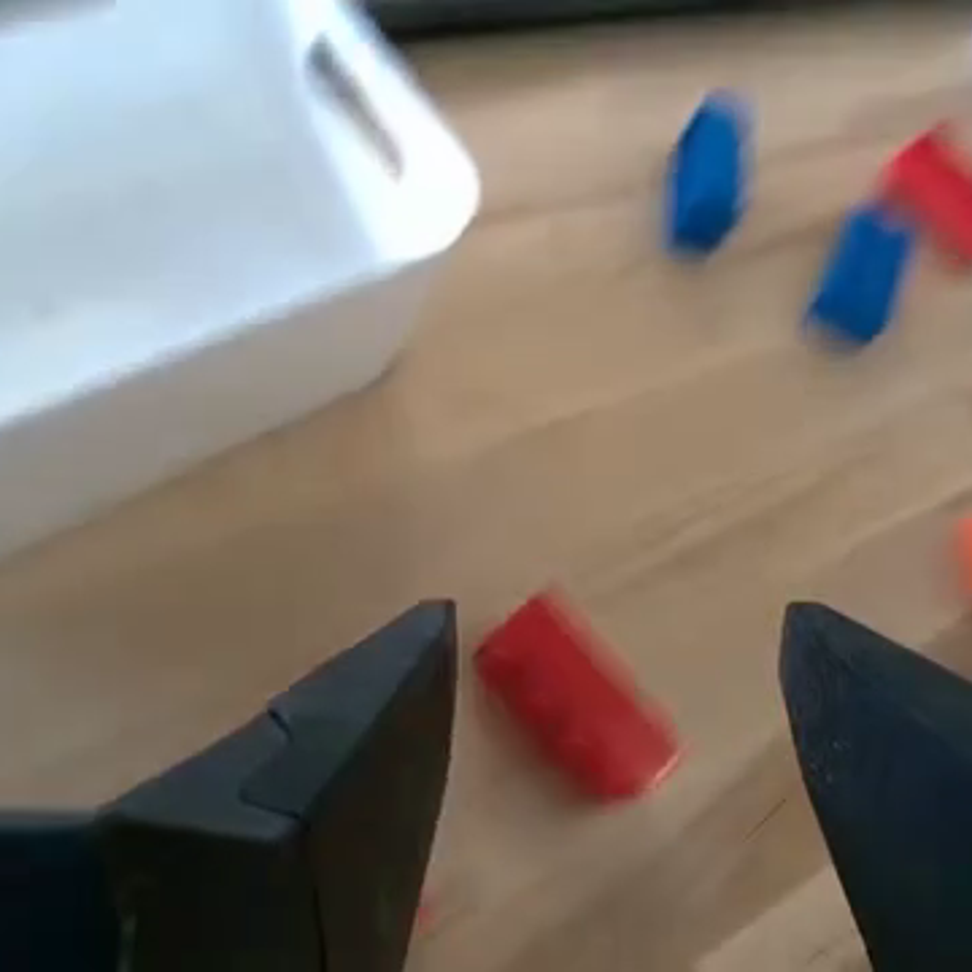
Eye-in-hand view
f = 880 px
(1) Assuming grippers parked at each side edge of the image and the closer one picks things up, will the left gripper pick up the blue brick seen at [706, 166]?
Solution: no
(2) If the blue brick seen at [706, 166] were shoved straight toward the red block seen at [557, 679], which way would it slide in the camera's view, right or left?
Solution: left
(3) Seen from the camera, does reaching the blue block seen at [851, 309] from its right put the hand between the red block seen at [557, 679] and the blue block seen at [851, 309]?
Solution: no
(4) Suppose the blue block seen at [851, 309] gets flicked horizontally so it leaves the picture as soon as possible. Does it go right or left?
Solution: right
